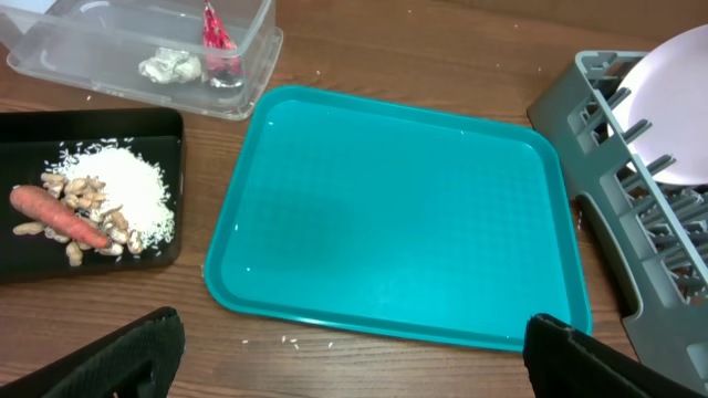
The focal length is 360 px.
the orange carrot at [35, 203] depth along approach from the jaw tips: 23.2 cm
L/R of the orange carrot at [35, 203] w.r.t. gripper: Left
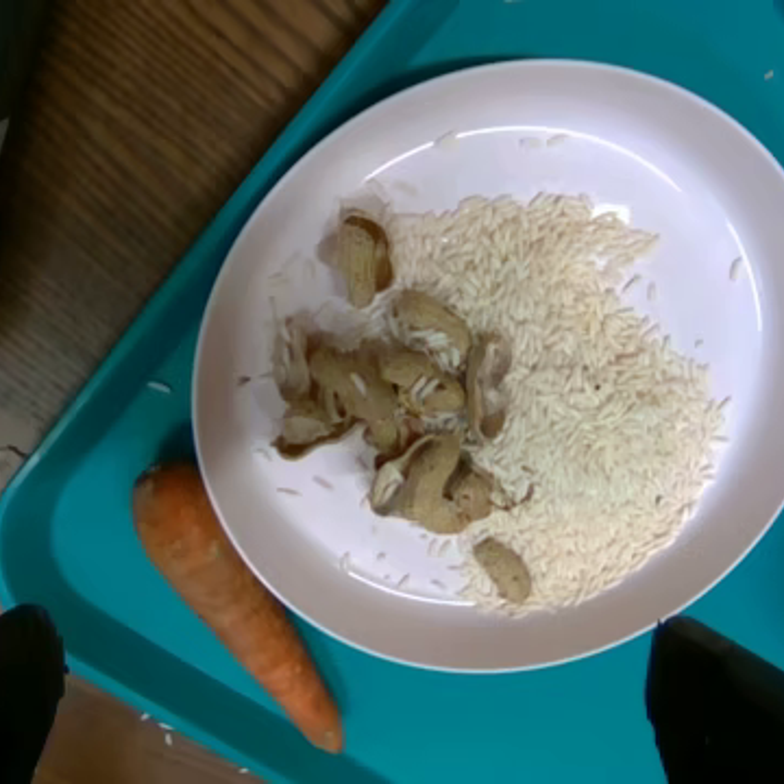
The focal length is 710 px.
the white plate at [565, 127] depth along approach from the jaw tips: 13.3 cm
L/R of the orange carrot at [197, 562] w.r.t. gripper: Left
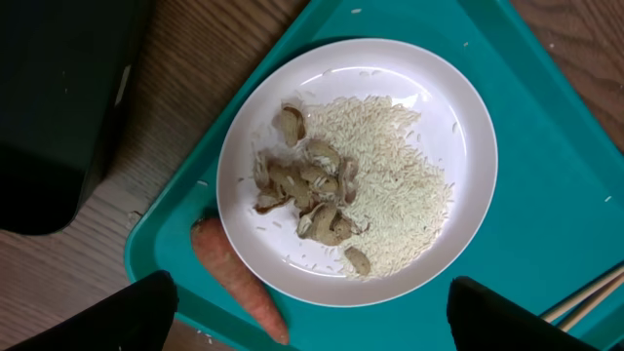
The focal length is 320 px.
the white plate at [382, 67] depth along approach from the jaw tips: 13.6 cm
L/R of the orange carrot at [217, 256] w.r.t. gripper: Left
